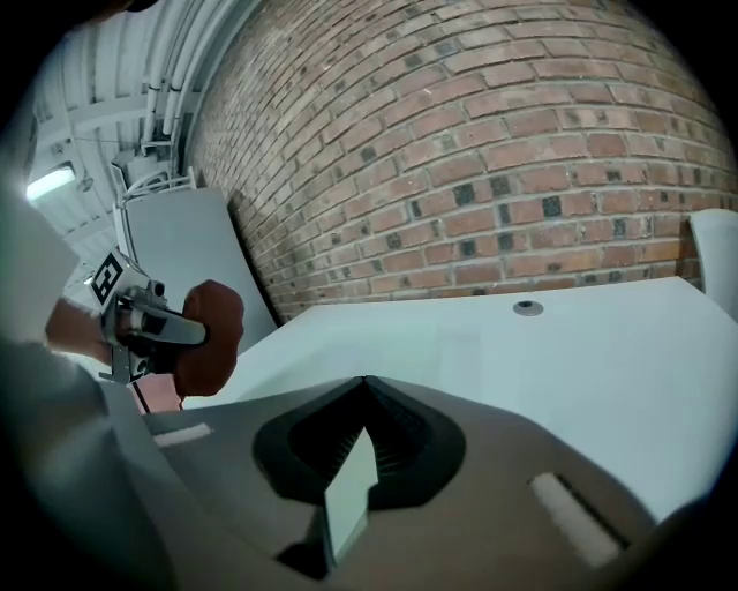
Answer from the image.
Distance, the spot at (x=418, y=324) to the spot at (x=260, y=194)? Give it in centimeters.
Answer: 82.4
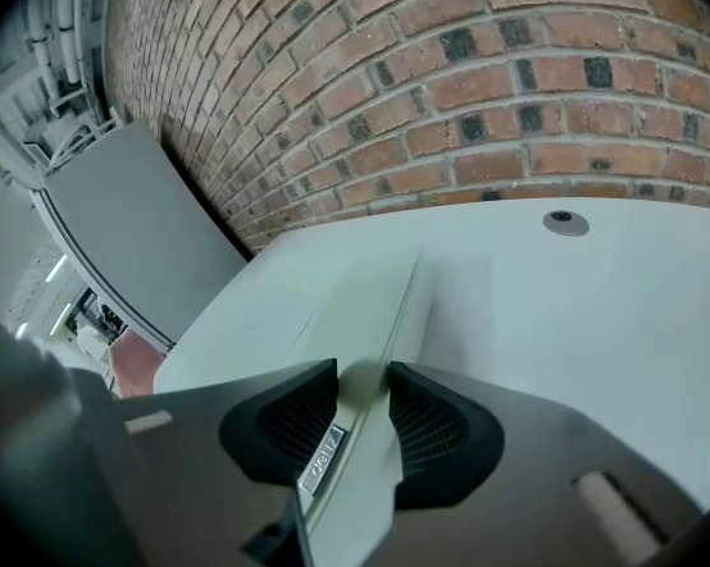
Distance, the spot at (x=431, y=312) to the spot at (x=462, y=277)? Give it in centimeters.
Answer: 5.4
